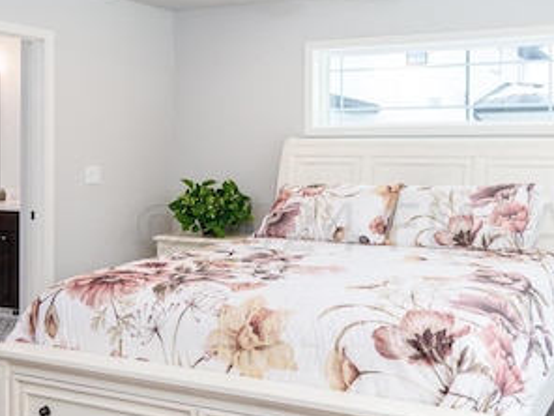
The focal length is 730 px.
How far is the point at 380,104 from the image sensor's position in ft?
15.7

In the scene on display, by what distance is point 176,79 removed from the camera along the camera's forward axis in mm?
5455

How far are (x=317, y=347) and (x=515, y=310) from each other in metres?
0.72

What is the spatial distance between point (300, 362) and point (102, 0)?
3.36m

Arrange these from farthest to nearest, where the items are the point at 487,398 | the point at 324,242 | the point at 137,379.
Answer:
the point at 324,242, the point at 137,379, the point at 487,398

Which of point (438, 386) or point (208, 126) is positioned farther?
point (208, 126)

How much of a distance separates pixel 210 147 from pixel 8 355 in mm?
2721

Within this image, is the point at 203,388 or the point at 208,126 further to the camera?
the point at 208,126

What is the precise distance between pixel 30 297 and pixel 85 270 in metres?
0.38

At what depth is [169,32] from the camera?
5418 millimetres

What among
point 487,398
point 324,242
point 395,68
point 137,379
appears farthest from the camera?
point 395,68

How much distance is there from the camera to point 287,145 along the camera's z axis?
191 inches

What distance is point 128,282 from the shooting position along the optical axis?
2806 mm

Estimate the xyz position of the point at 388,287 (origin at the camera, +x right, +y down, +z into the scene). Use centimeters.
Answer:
(40, 29, 257)

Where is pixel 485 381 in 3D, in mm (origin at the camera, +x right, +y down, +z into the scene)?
(608, 505, 2048)

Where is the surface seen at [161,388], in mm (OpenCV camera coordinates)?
(-378, 607, 2497)

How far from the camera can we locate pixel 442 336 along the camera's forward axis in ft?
6.98

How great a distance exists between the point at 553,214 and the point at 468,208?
550 mm

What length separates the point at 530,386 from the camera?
227 centimetres

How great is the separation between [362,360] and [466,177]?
2.23 meters

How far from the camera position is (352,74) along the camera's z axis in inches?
192

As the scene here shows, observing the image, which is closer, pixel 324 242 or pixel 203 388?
pixel 203 388

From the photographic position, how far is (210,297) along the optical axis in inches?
102
